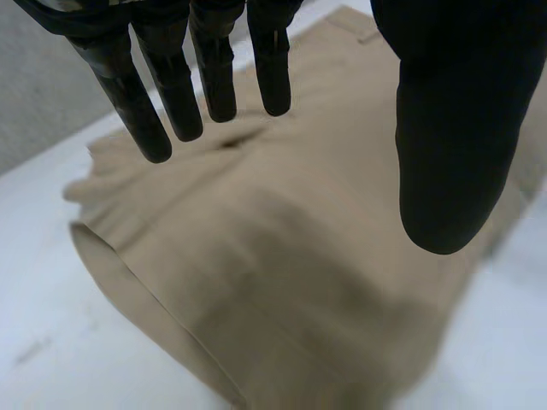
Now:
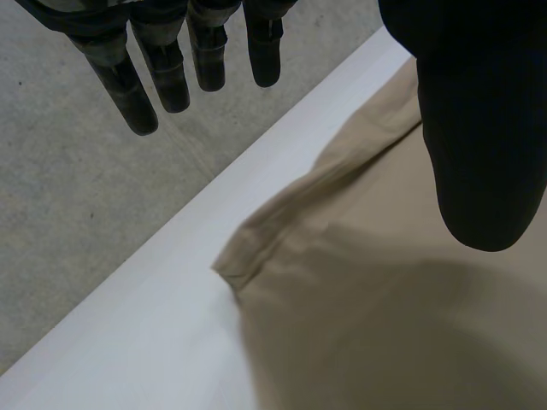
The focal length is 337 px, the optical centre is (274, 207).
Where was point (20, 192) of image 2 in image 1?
out of view
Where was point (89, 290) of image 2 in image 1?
[26, 158]
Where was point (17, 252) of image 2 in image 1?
out of view
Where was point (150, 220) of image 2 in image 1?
[93, 109]
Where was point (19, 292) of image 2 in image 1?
out of view
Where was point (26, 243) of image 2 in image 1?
out of view
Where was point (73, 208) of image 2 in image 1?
[19, 79]
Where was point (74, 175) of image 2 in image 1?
[23, 48]
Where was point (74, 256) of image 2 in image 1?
[15, 124]
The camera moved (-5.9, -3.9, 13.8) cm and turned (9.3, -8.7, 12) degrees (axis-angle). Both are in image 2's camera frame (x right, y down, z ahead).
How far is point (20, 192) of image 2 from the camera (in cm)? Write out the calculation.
Match in image 1: out of view, so can't triangulate
Depth by eye ≈ 53.1 cm
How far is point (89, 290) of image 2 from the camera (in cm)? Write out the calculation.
Match in image 1: (26, 158)
Lens distortion: small
Corrected for the turn = (26, 158) rotated by (-9.3, 8.7, -12) degrees = (98, 257)
Shift in y = 257 - 290 = -33 px
Pixels from centre = 257 - 207 = 50 px
Depth = (focal length * move down - pixels from centre * move ahead) / shift = (337 * (-3.9) - 50 * 13.8) / (-33) = (-1314.3 - 690) / (-33) = -2004.3 / (-33) = 60.7 cm
